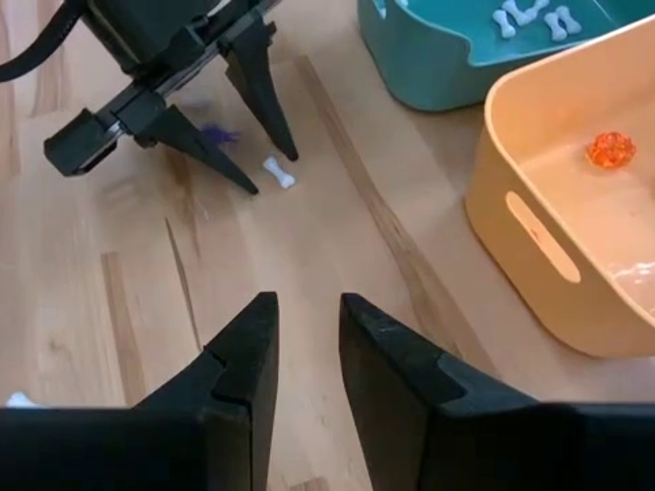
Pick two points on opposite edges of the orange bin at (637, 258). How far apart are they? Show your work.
Actual size ~ 15.0 cm
Opposite edges: (590, 42), (590, 353)
Size in the image = 353 - 42 = 311 px
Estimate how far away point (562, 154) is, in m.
0.274
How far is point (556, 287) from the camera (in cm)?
20.0
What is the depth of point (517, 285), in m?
0.236
